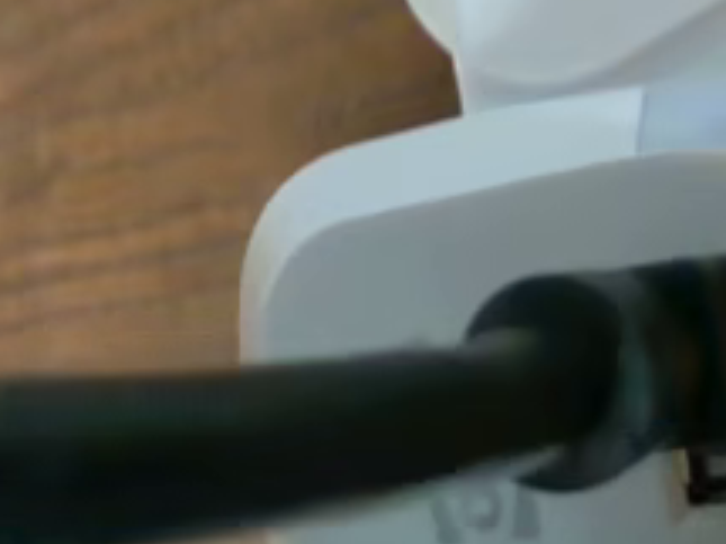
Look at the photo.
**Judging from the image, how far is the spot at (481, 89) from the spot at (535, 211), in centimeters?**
around 3.8 cm

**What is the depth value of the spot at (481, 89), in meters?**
around 0.115 m

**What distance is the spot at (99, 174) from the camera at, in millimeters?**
around 174 mm

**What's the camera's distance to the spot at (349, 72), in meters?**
around 0.154 m

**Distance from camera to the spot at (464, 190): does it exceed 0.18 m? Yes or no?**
no

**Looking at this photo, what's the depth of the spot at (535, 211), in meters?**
around 0.081 m

